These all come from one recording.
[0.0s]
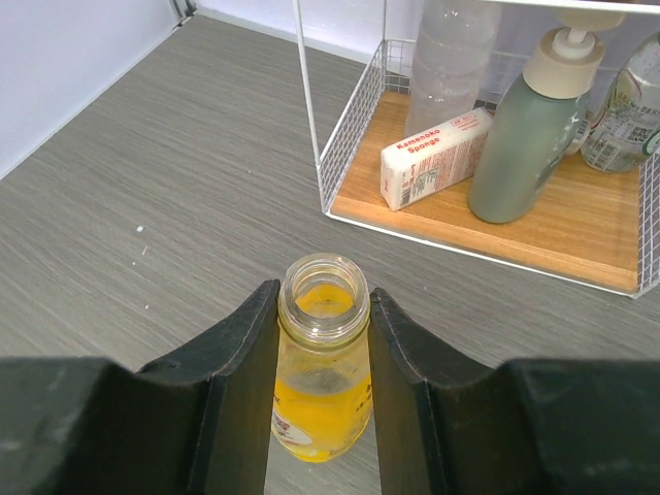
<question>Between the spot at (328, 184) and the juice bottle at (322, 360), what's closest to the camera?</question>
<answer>the juice bottle at (322, 360)</answer>
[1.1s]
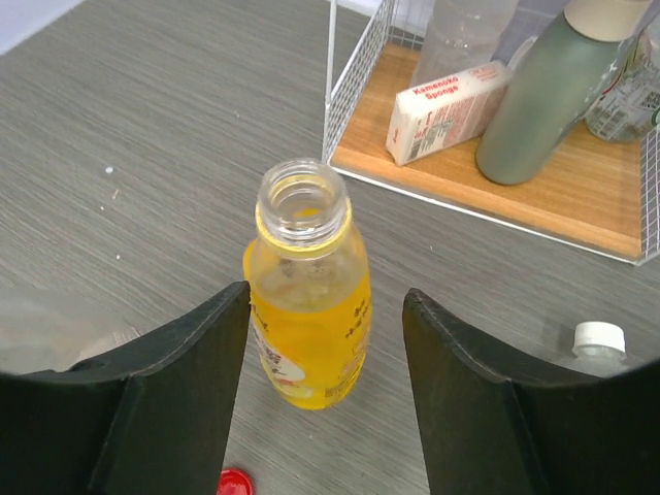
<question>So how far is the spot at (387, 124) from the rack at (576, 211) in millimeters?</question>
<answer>197 millimeters</answer>
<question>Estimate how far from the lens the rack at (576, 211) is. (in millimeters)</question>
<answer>369 millimeters</answer>
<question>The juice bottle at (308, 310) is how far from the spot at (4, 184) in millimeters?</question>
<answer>377 millimeters</answer>
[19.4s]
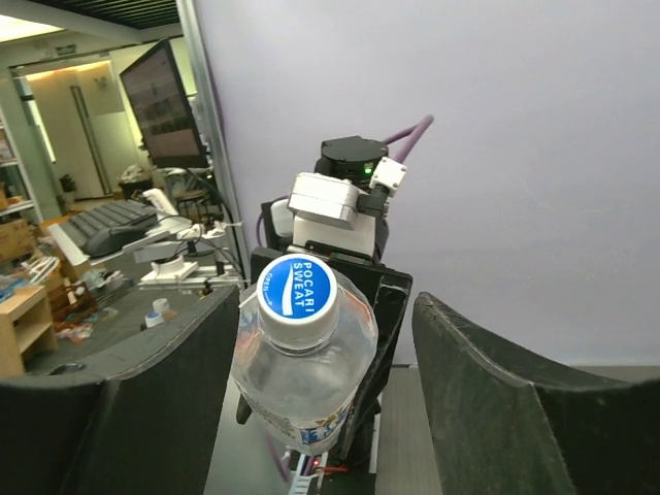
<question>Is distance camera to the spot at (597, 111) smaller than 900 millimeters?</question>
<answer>yes</answer>
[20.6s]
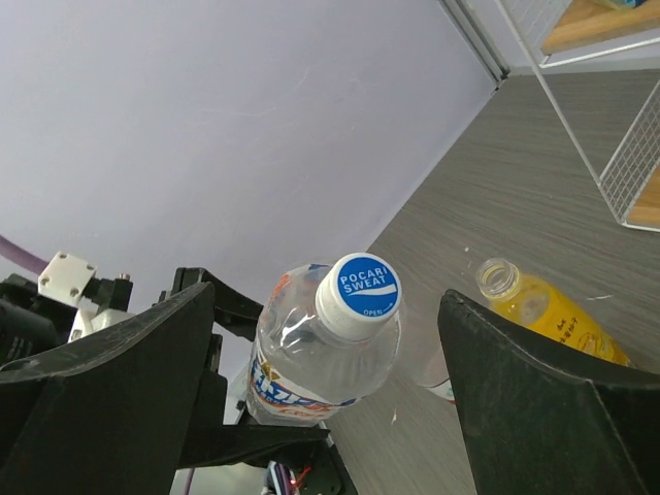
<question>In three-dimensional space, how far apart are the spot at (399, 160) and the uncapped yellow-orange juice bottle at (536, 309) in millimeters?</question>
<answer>600 millimeters</answer>
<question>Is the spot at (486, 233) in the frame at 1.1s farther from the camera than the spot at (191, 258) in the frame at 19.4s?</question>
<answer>no</answer>
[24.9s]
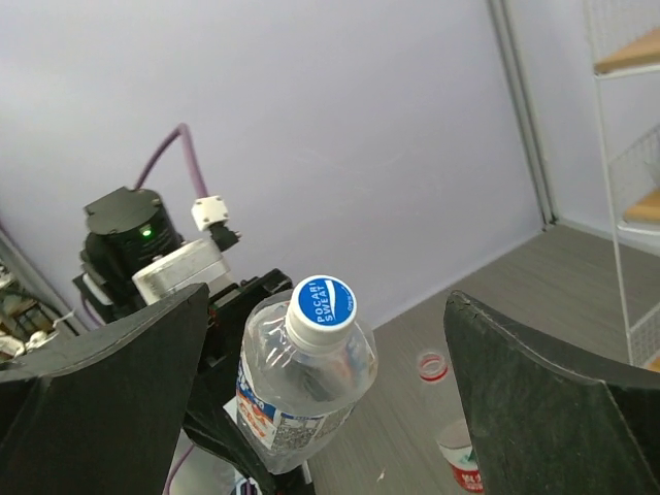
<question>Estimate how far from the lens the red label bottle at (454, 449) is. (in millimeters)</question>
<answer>424 millimeters</answer>
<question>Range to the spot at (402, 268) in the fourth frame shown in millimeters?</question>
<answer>703 millimeters</answer>
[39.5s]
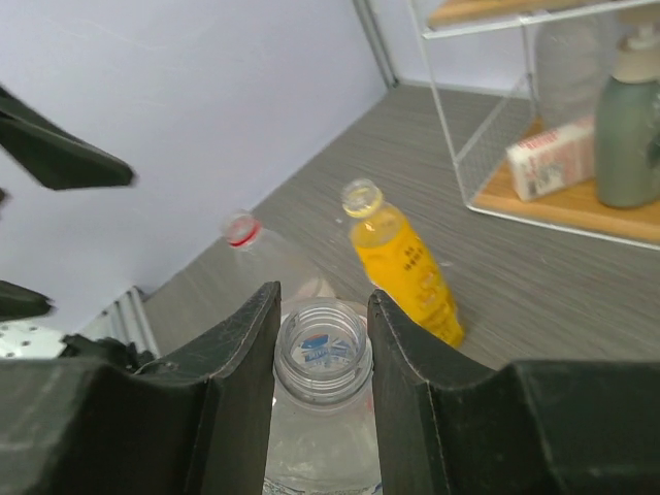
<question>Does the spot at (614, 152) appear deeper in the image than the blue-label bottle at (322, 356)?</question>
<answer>yes</answer>
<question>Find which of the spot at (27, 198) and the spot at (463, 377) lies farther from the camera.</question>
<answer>the spot at (27, 198)</answer>
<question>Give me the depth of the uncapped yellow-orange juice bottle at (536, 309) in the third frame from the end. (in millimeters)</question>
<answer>291 millimeters</answer>
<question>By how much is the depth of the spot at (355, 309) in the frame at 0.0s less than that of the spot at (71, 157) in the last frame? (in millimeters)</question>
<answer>110 millimeters</answer>
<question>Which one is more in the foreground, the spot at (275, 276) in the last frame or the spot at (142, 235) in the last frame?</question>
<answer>the spot at (275, 276) in the last frame</answer>
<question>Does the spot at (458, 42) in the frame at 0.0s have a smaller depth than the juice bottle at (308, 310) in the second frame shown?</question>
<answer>no</answer>
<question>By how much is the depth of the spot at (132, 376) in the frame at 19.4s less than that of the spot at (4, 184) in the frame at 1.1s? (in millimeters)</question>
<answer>302 millimeters</answer>
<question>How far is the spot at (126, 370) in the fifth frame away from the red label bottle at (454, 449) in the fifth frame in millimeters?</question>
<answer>421 millimeters</answer>
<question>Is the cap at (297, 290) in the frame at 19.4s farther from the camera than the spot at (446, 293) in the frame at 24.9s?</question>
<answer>no</answer>
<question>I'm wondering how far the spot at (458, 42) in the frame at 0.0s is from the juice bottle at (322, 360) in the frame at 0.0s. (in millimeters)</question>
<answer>288 millimeters</answer>
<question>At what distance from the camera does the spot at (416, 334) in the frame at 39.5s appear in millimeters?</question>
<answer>97 millimeters</answer>
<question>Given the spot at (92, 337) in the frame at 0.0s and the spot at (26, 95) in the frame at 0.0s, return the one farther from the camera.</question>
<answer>the spot at (26, 95) in the frame at 0.0s</answer>
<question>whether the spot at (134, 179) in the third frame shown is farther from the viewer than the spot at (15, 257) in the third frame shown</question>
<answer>yes</answer>
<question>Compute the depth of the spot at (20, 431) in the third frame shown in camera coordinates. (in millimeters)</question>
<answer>50 millimeters</answer>
